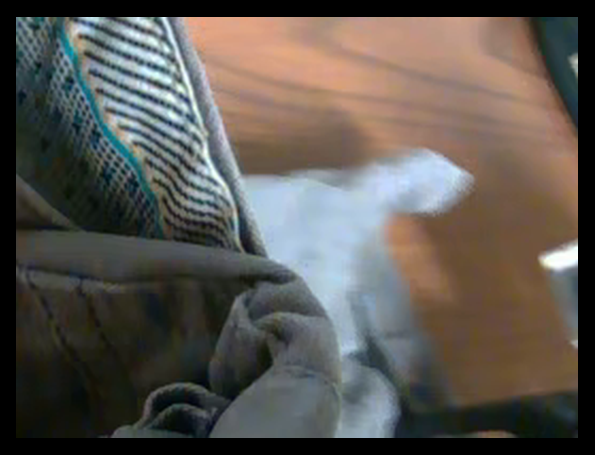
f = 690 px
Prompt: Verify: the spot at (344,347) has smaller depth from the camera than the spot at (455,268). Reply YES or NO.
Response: YES.

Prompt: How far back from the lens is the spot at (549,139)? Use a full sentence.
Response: The distance between the lens and the spot at (549,139) is 18.1 inches.

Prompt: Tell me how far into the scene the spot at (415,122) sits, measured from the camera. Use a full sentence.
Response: From the lens, the spot at (415,122) is about 15.8 inches away.

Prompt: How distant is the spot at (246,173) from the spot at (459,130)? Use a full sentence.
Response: The spot at (459,130) and the spot at (246,173) sit about 5.9 inches from each other.

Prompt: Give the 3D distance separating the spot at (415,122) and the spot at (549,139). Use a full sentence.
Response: distance from the spot at (415,122) to the spot at (549,139) is roughly 4.3 inches

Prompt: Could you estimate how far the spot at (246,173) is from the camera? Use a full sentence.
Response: Looking through the camera, the spot at (246,173) is about 13.0 inches away.

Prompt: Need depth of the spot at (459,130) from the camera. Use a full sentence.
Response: The spot at (459,130) has a depth from the camera of 16.5 inches.

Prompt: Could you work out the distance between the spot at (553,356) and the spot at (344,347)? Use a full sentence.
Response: Taking depth into account, the spot at (553,356) and the spot at (344,347) are 5.6 inches apart.

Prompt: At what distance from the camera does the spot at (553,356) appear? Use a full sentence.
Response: The photo places the spot at (553,356) at a depth of 16.0 inches.

